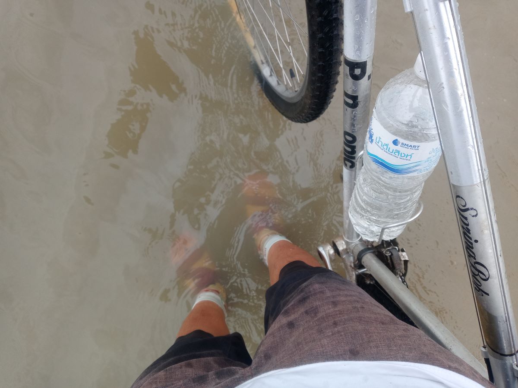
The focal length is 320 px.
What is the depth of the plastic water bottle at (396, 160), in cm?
51.9
